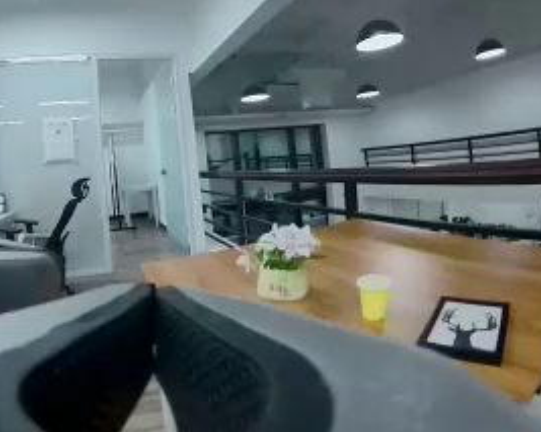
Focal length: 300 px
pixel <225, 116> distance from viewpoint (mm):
5692
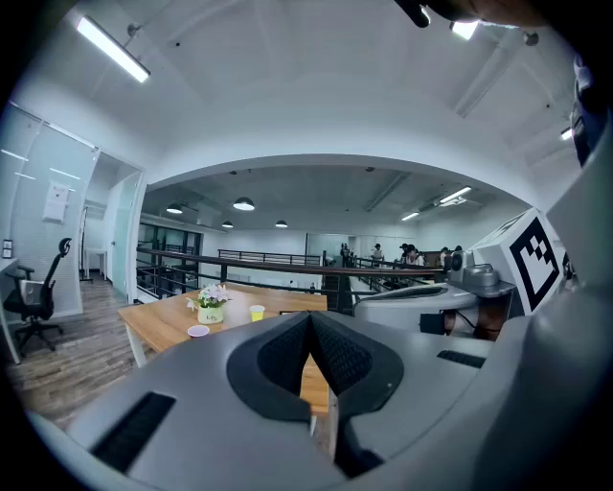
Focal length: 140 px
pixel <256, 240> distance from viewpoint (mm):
6352
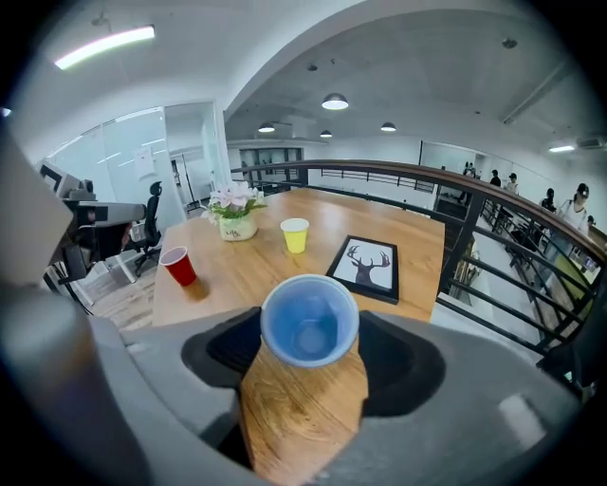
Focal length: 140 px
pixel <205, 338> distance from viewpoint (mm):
48
